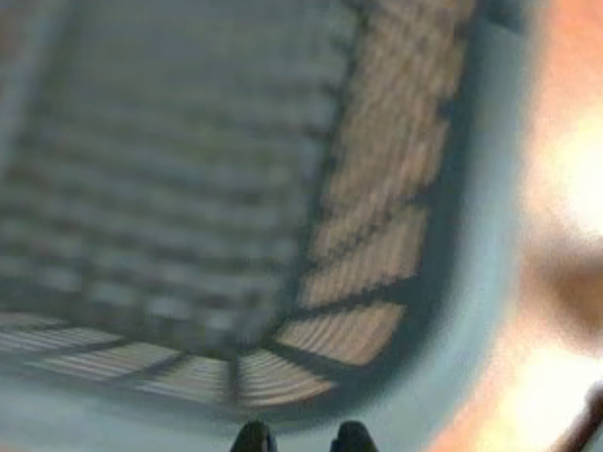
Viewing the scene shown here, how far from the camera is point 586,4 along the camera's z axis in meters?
0.536

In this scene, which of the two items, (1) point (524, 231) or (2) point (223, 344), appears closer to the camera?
(2) point (223, 344)

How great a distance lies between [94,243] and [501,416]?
0.308 meters

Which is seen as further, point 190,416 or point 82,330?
point 82,330

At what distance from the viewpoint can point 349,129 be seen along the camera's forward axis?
1.521ft

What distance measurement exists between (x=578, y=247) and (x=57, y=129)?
39.6 cm

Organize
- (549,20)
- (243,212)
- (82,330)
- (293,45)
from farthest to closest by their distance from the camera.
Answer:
(549,20) → (293,45) → (243,212) → (82,330)

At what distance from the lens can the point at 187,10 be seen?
1.562 feet

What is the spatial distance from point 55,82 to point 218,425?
1.185 feet

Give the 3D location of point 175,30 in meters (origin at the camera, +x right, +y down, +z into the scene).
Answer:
(-0.092, -0.144, 0.471)

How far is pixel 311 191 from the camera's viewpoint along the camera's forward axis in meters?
0.449

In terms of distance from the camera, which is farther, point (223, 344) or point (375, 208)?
point (375, 208)

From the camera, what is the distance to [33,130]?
0.444 metres

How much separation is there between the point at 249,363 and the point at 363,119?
19.5cm

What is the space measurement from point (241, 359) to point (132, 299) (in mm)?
81

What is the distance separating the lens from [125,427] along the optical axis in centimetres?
16.1

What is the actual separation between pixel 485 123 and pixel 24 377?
0.150 meters

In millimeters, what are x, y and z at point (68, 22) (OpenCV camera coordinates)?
(-168, -147, 465)

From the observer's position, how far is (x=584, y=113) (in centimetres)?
51.0

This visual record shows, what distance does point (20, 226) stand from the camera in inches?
16.74

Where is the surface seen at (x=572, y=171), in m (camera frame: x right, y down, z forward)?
(0.219, -0.044, 0.496)

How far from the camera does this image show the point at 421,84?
480 millimetres

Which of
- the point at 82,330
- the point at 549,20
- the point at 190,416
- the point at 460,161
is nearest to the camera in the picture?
the point at 190,416
